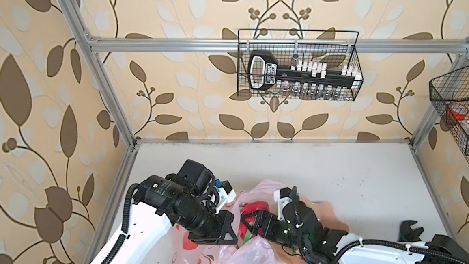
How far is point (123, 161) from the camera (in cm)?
123.8
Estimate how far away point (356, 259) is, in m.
0.581
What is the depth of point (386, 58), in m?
0.980
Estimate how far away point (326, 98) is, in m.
0.903
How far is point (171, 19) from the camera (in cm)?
88.6
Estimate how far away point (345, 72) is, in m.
0.833
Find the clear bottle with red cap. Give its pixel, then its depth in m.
(459, 113), 0.820 m
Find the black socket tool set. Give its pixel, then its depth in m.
(301, 79), 0.859 m
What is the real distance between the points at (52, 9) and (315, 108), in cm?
87.1
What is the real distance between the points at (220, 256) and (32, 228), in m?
0.478
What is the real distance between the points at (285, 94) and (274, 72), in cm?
8.2
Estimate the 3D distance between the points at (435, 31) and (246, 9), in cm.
58.1
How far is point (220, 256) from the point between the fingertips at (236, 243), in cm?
5.0
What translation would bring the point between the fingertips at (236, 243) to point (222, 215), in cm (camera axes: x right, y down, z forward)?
-2.7, -7.5, -7.0
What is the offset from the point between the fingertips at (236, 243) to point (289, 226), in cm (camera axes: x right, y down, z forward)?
11.9, -4.8, -3.9
